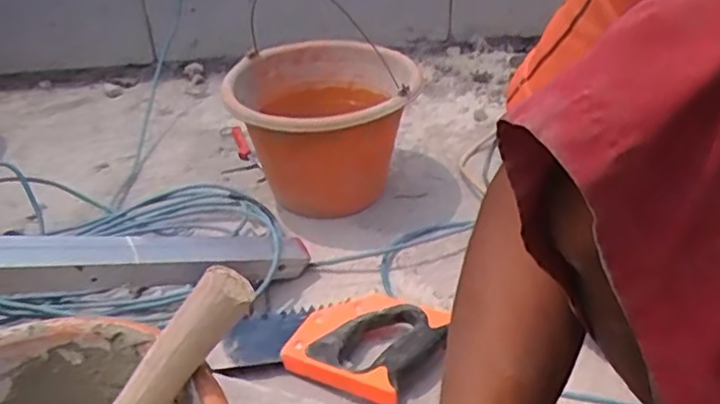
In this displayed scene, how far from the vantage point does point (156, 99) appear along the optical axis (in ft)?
3.72

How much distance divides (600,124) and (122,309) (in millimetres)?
622

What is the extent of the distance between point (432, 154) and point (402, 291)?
318mm

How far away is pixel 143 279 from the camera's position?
58.2 cm

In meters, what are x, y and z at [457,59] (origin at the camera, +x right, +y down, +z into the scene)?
(0.199, -0.292, 1.262)

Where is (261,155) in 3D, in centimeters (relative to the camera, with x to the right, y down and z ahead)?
(-12.1, -5.7, 76.0)

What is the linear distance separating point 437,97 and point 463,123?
0.10m

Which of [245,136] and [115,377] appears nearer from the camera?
[115,377]

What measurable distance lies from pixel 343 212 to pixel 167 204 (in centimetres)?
23.4

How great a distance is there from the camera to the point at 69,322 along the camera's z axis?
16.95 inches

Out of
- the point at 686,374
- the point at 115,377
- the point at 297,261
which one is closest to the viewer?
the point at 686,374

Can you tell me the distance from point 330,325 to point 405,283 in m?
0.13

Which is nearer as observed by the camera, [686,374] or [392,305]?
[686,374]

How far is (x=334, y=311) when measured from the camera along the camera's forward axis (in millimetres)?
634

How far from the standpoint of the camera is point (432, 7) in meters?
1.33

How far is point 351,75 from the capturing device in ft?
3.07

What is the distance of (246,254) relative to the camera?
2.184 ft

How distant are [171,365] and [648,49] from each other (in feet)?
1.00

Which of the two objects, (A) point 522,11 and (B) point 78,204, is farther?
(A) point 522,11

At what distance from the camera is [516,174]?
0.20 metres

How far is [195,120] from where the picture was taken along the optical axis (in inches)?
43.96

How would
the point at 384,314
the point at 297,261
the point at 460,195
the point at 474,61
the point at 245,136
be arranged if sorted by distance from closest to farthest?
the point at 384,314
the point at 297,261
the point at 460,195
the point at 245,136
the point at 474,61

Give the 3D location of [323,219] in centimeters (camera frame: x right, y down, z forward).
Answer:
(-4.9, 2.4, 82.2)
